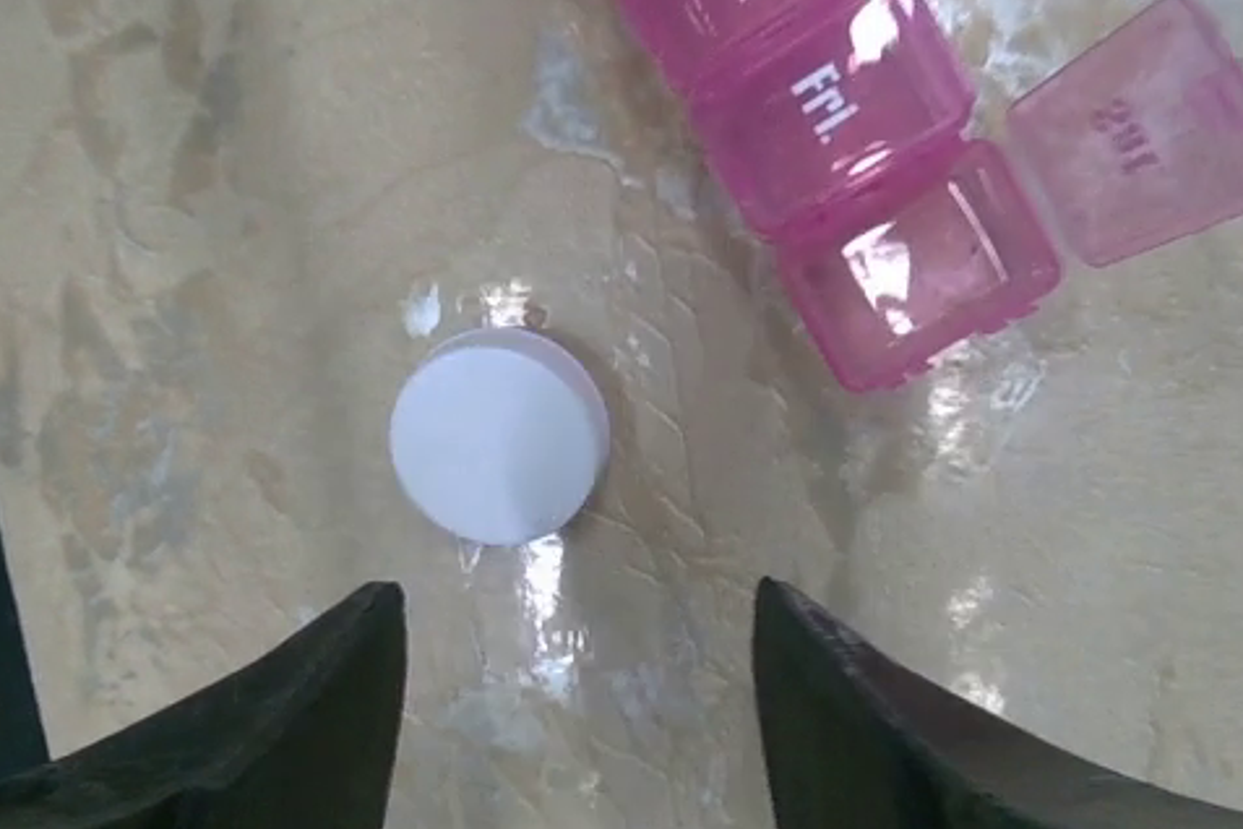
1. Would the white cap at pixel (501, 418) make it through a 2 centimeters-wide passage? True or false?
False.
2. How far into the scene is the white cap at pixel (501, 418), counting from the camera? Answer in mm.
Its depth is about 181 millimeters.
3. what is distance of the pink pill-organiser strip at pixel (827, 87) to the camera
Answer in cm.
I'd say 15.9 centimeters.
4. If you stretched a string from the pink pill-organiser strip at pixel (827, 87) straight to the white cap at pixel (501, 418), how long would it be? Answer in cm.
That's roughly 7.6 centimeters.
